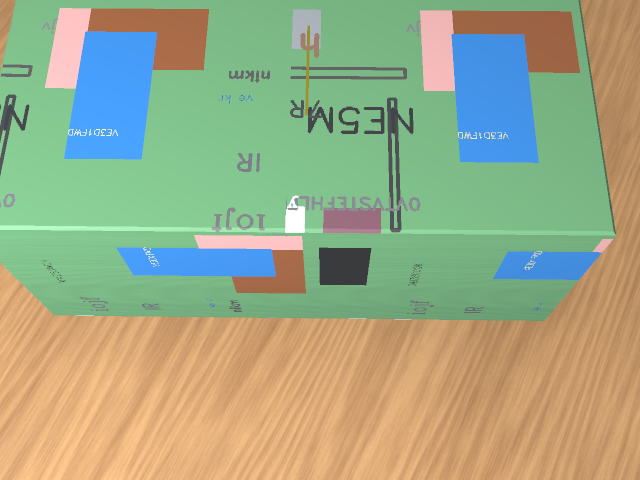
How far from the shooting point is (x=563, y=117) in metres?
0.20

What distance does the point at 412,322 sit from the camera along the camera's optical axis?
9.80 inches

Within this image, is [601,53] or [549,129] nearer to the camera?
[549,129]

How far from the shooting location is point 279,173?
193 millimetres

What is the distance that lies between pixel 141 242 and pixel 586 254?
0.371ft

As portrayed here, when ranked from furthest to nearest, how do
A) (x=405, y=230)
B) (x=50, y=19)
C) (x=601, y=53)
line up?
(x=601, y=53) > (x=50, y=19) > (x=405, y=230)

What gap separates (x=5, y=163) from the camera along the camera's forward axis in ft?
0.64

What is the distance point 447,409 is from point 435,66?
10.4 centimetres

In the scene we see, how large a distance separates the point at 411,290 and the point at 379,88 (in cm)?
5.9

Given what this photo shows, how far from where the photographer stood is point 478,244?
0.19m

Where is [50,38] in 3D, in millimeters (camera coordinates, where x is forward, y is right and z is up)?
(210, -73, 55)

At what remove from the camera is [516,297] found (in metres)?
0.23

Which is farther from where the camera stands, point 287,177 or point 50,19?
point 50,19

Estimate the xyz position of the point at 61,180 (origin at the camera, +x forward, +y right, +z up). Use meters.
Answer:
(0.193, -0.064, 0.015)

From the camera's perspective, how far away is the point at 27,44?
210 millimetres

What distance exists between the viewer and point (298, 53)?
20.8cm

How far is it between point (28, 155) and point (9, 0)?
138 mm

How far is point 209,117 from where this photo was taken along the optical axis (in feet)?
0.66

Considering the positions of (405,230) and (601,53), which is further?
(601,53)

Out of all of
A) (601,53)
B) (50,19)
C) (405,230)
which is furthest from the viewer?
(601,53)

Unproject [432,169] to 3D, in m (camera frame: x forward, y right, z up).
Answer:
(0.193, 0.028, 0.018)

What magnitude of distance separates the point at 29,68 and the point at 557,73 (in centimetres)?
14.1

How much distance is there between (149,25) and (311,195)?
0.07 metres
